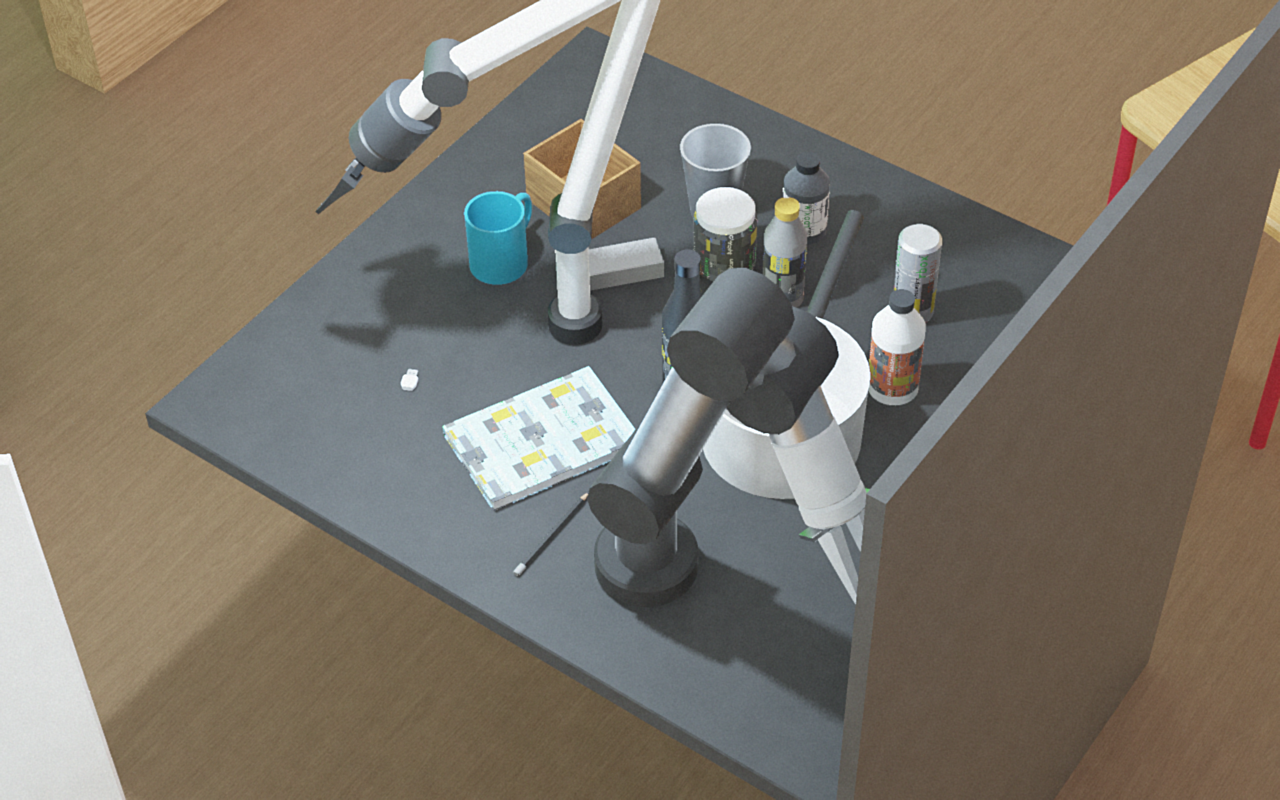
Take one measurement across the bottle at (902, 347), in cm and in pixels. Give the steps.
True size ≈ 6.2 cm
Edge pixels: (871, 344), (922, 349)
Size in the image = √((922 − 871)² + (349 − 344)²) = 51 px
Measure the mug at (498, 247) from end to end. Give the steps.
True size ≈ 11.9 cm
Edge pixels: (498, 192), (498, 284)
Size in the image = 284 − 192 = 92 px
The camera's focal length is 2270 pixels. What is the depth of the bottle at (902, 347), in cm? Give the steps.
Depth = focal length × true size / size in the image = 2270 × 6.2 / 51 = 276.0 cm
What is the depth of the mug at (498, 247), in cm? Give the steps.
Depth = focal length × true size / size in the image = 2270 × 11.9 / 92 = 293.6 cm
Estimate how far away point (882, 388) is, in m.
2.777
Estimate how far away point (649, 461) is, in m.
2.422
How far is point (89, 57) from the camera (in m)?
4.316
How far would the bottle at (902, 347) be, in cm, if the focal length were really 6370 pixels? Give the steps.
Depth = focal length × true size / size in the image = 6370 × 6.2 / 51 = 774.4 cm
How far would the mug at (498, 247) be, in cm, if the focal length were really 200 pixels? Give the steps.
Depth = focal length × true size / size in the image = 200 × 11.9 / 92 = 25.9 cm
